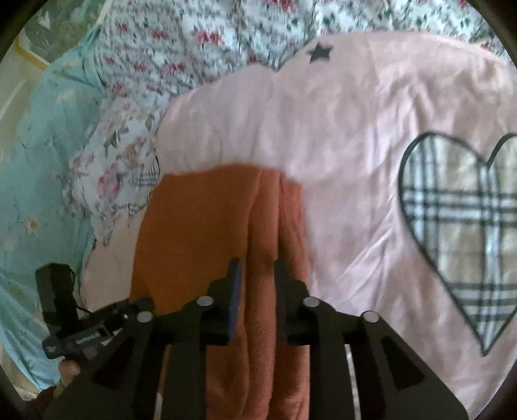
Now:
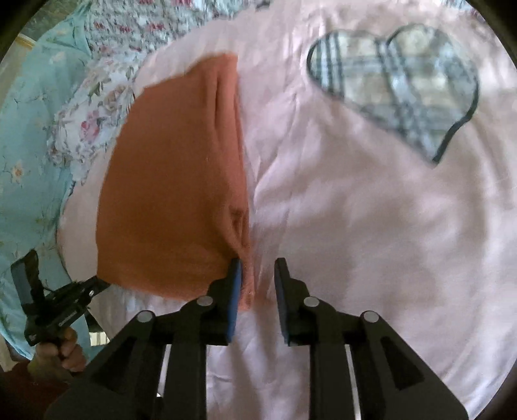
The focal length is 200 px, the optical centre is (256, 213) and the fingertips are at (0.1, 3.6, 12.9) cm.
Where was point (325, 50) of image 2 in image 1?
[420, 169]
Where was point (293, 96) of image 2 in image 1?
[381, 252]
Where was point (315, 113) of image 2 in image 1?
[405, 289]
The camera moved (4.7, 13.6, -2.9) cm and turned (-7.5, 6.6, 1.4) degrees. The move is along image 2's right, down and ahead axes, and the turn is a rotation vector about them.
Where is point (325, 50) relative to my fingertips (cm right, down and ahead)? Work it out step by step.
In image 1: (420, 169)
Lens distortion: too large to triangulate
Depth ≈ 16.9 cm
Right of the camera ≈ 8.4 cm
Down from the camera ≈ -19.7 cm
Offset = (right, down, depth) - fingertips = (8.4, -19.7, 16.9) - (0.1, 3.6, 12.9) = (8.3, -23.3, 4.0) cm
Would closing now pinch that exact spot? no
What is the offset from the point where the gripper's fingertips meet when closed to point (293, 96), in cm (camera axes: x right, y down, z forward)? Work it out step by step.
In image 1: (381, 252)
Lens distortion: too large to triangulate
Depth ≈ 18.3 cm
Right of the camera ≈ 3.9 cm
Down from the camera ≈ -12.4 cm
Offset = (right, down, depth) - fingertips = (3.9, -12.4, 18.3) - (0.1, 3.6, 12.9) = (3.8, -16.0, 5.4) cm
Would closing now pinch that exact spot? no
